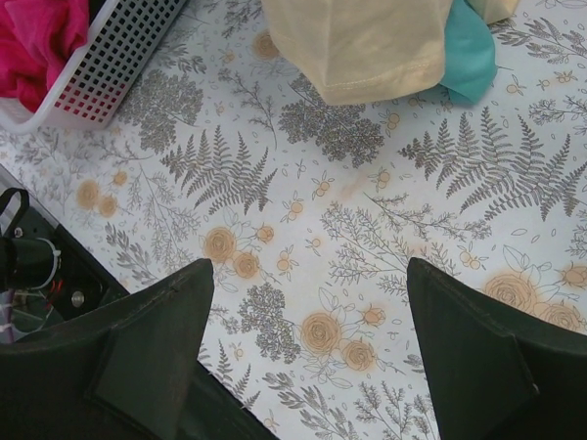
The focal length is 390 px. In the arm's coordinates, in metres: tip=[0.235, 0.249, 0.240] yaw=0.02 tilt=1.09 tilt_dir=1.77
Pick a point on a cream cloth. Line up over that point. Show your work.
Cream cloth: pixel (387, 19)
Going straight down, the gripper lands at: (393, 282)
Offset right in the image ~ 0.030 m
Offset up in the image ~ 0.127 m
Image right, in the arm's axes = (cos(yaw), sin(yaw)) = (cos(0.02), sin(0.02)) = (1.000, 0.020)
Image up, in the arm's axes = (-sin(yaw), cos(yaw)) = (-0.020, 1.000)
Move = offset right * image right + offset up * image up = 0.030 * (1.000, 0.020) + 0.127 * (-0.020, 1.000) = (0.027, 0.128) m
Goal = tip + move = (0.235, 0.249) + (0.027, 0.128) = (0.262, 0.377) m
Distance to move = sqrt(0.027**2 + 0.128**2) = 0.131 m
Already lined up (within 0.02 m)? 0.131 >= 0.02, so no
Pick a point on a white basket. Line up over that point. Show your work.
White basket: pixel (142, 8)
Going straight down, the gripper lands at: (393, 282)
Offset right in the image ~ -0.257 m
Offset up in the image ~ 0.306 m
Image right, in the arm's axes = (cos(yaw), sin(yaw)) = (cos(0.02), sin(0.02)) = (1.000, 0.020)
Image up, in the arm's axes = (-sin(yaw), cos(yaw)) = (-0.020, 1.000)
Move = offset right * image right + offset up * image up = -0.257 * (1.000, 0.020) + 0.306 * (-0.020, 1.000) = (-0.263, 0.301) m
Goal = tip + move = (0.235, 0.249) + (-0.263, 0.301) = (-0.028, 0.550) m
Distance to move = sqrt((-0.263)**2 + 0.301**2) = 0.400 m
Already lined up (within 0.02 m)? 0.400 >= 0.02, so no
